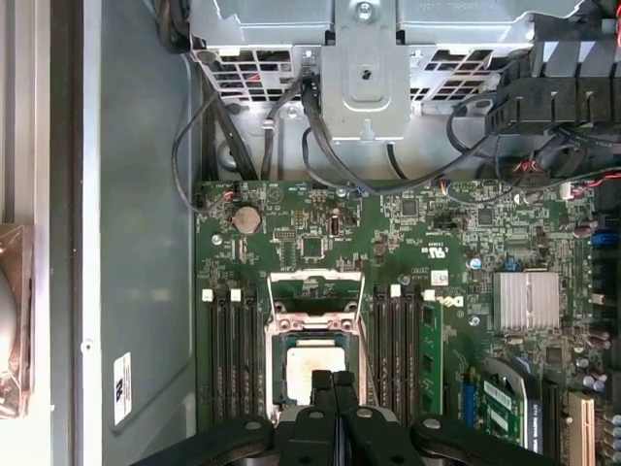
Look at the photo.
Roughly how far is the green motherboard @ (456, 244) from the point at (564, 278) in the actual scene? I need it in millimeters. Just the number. 87
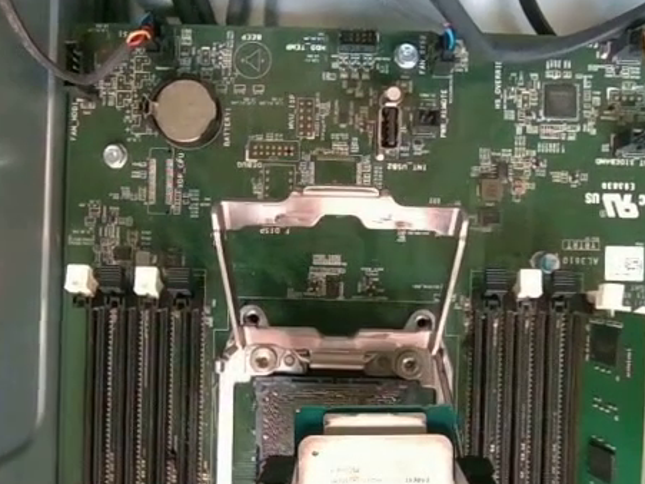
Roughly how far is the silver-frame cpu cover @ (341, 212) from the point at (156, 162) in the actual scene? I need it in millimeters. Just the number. 63
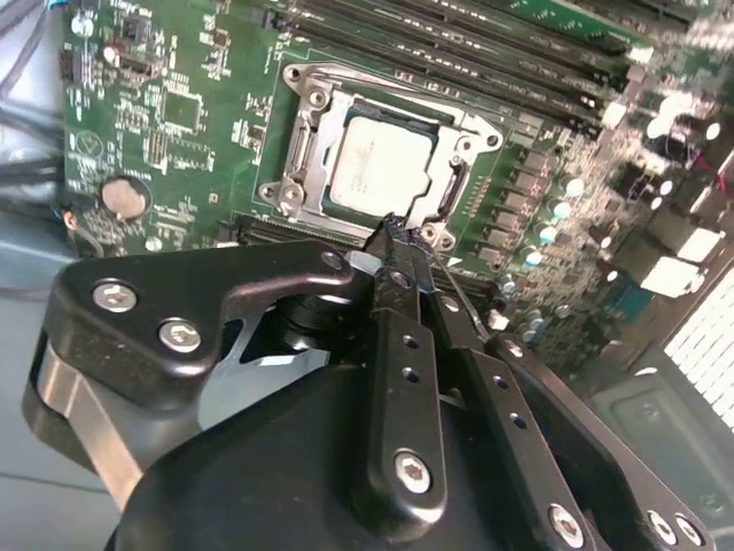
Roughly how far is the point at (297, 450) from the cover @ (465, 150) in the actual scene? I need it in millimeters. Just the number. 172
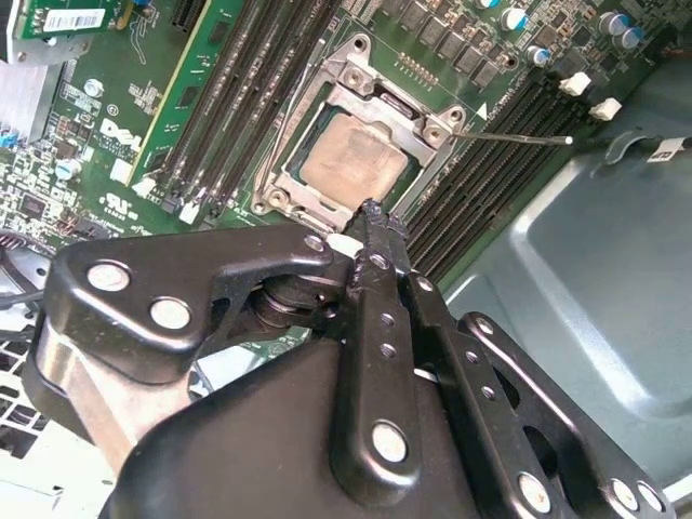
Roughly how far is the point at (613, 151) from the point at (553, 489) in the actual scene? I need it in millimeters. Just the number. 177
